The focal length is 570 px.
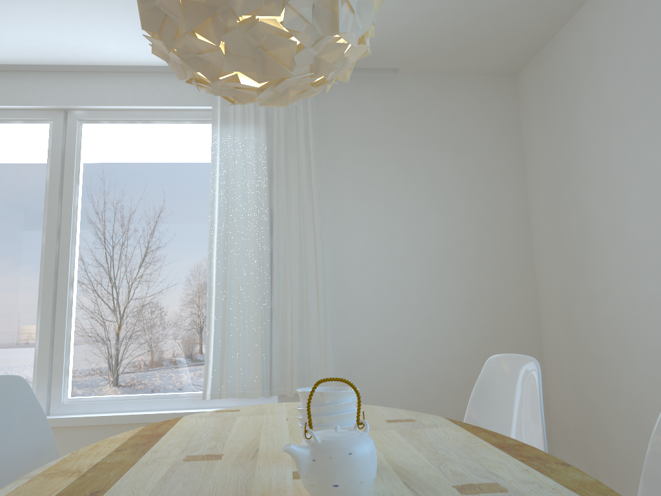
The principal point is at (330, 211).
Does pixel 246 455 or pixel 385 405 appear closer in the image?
pixel 246 455

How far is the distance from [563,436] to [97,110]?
141 inches

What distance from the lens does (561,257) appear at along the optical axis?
342 centimetres

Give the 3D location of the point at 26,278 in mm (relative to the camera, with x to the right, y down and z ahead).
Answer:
(-1895, 412, 3565)

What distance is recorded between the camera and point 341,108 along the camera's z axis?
3861 mm

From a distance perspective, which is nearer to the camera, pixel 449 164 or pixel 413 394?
pixel 413 394

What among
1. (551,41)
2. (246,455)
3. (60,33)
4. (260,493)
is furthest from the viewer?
(551,41)

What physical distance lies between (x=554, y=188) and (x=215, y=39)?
9.12 ft

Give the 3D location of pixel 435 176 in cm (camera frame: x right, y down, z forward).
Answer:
(70, -24, 383)

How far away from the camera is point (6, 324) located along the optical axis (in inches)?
138

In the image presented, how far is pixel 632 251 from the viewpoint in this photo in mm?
2733

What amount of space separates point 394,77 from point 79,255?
2.38 m

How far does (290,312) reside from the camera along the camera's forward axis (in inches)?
138

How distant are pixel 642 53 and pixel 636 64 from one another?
6 centimetres

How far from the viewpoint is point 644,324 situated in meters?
2.65

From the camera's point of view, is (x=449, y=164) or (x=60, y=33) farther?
(x=449, y=164)

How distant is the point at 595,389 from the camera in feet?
10.1

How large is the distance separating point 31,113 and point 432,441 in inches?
133

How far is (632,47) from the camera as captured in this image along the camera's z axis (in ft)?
8.90

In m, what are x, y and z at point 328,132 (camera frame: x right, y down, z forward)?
(-0.02, -0.53, 3.82)

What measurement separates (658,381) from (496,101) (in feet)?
6.89

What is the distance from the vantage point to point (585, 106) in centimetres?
313

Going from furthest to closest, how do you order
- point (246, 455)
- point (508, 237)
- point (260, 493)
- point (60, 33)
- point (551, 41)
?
point (508, 237) > point (551, 41) > point (60, 33) > point (246, 455) > point (260, 493)
